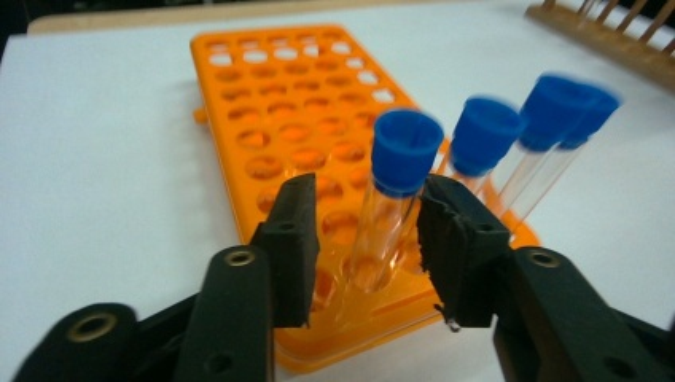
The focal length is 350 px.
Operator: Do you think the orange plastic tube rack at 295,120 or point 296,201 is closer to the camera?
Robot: Point 296,201
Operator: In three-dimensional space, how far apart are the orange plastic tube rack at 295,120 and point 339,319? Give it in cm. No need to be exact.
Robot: Roughly 12 cm
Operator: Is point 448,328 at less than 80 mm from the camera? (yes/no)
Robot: No
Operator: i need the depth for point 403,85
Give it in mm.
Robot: Roughly 331 mm
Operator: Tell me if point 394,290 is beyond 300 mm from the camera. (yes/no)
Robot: No
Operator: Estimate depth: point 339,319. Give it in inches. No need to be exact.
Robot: Roughly 5 in
